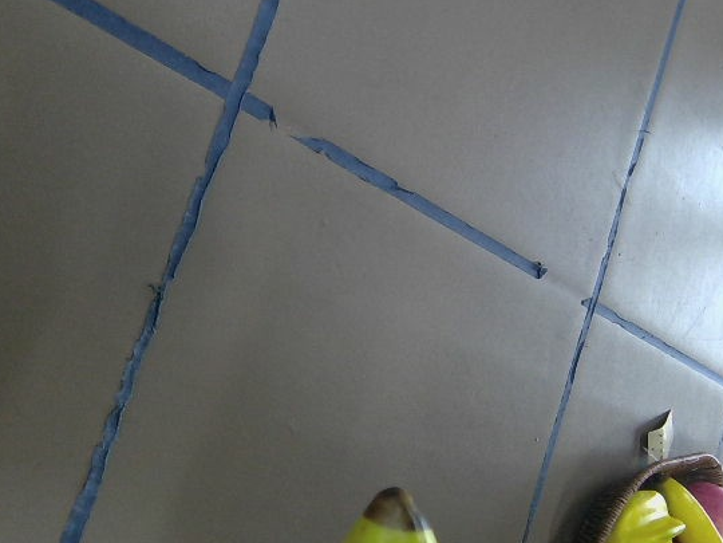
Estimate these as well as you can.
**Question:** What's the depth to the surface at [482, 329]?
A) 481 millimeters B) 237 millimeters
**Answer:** A) 481 millimeters

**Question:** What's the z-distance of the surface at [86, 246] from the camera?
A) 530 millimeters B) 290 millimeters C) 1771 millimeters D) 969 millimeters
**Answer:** B) 290 millimeters

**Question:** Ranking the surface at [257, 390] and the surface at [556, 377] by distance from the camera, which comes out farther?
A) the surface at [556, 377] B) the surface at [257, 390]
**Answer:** A) the surface at [556, 377]

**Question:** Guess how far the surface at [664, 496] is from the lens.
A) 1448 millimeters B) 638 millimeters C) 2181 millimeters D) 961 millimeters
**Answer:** B) 638 millimeters

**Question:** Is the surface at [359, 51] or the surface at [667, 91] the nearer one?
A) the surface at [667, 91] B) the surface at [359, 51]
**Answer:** B) the surface at [359, 51]

